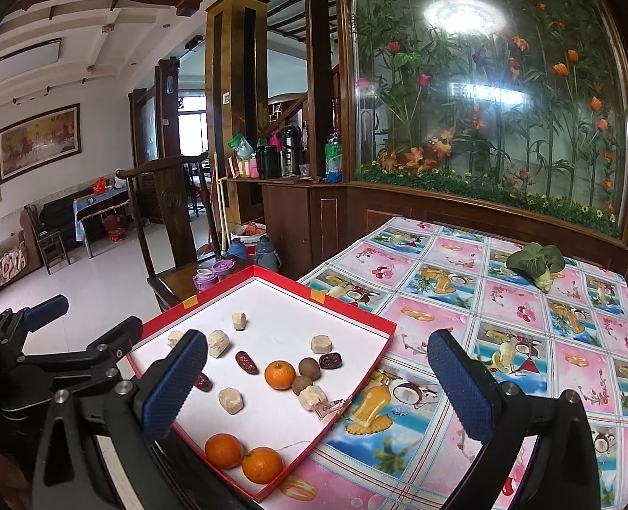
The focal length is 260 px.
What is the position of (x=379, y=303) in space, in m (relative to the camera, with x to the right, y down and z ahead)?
(0.104, 0.077, 0.407)

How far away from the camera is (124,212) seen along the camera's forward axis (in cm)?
326.0

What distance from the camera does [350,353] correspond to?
305mm

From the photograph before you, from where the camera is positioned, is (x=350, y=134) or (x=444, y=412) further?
(x=350, y=134)

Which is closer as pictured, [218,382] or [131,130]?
[218,382]

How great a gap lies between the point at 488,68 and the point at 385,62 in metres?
0.606

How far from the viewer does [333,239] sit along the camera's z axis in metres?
1.728

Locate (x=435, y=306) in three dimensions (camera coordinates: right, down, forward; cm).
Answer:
(19.7, 8.2, 38.8)

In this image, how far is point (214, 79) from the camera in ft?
5.937

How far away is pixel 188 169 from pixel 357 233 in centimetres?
306.9

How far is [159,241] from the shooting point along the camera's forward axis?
2905 mm

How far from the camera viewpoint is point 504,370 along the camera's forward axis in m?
0.247

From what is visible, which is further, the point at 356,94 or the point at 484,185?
the point at 356,94

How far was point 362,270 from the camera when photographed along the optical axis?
0.500 m

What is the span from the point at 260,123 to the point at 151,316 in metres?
1.793

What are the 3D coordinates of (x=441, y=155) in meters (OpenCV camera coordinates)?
(0.685, -0.539, 1.225)

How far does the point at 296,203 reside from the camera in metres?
1.666

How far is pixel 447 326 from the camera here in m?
0.340

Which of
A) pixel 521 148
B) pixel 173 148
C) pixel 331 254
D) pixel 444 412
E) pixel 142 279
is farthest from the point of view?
pixel 173 148

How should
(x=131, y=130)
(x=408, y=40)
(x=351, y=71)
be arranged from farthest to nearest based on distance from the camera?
(x=131, y=130), (x=351, y=71), (x=408, y=40)

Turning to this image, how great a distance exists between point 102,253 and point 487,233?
3973 mm

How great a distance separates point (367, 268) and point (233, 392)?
0.353 m

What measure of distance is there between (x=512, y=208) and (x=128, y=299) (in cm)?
267.1
